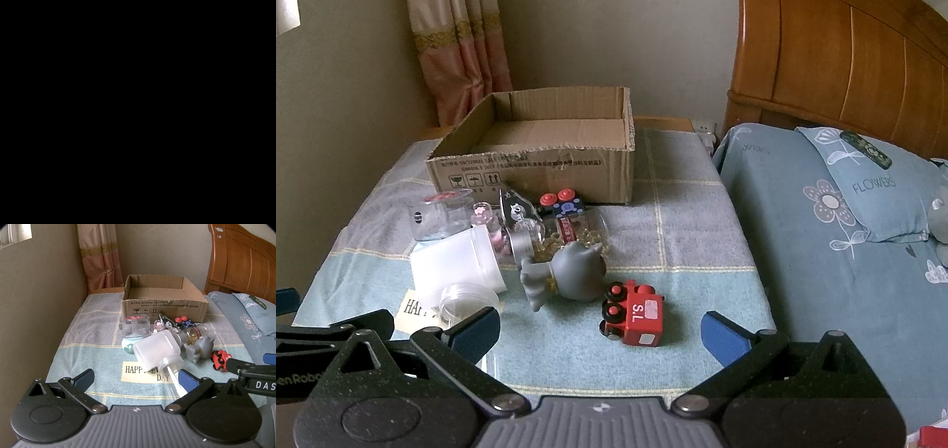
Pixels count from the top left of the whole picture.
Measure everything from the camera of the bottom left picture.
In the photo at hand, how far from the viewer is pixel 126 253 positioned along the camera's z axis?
86.5 cm

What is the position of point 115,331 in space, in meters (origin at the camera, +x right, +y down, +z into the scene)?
(-0.060, -0.024, 0.354)

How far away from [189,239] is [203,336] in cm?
91.6

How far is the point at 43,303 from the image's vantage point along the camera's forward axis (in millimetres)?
451

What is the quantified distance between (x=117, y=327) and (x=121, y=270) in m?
0.82

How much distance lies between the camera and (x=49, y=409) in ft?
0.16

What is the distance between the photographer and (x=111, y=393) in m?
0.23

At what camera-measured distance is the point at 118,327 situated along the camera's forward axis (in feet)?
1.20

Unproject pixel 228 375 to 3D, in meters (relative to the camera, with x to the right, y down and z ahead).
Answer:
(0.220, 0.085, 0.241)

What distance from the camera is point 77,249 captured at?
0.58 metres

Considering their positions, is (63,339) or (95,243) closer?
(63,339)

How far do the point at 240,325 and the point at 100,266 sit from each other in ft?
2.88

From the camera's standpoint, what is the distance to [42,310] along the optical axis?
1.474 ft

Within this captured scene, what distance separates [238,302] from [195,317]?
668 millimetres

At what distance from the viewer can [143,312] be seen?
0.34 meters

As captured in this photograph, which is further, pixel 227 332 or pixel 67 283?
pixel 67 283
